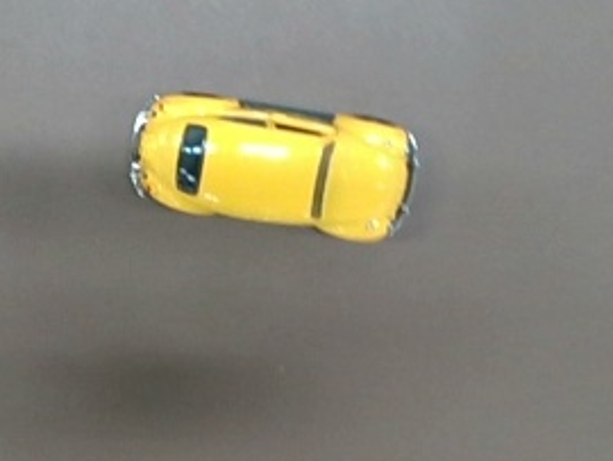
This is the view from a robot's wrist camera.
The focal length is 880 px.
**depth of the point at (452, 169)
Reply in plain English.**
About 37.0 centimetres from the camera.

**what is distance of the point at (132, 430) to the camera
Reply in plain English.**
About 37.6 centimetres from the camera.

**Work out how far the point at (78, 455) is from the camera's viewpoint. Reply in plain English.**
The camera is 37.5 centimetres from the point at (78, 455).

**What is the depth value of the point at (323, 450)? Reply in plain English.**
Around 39.0 centimetres.

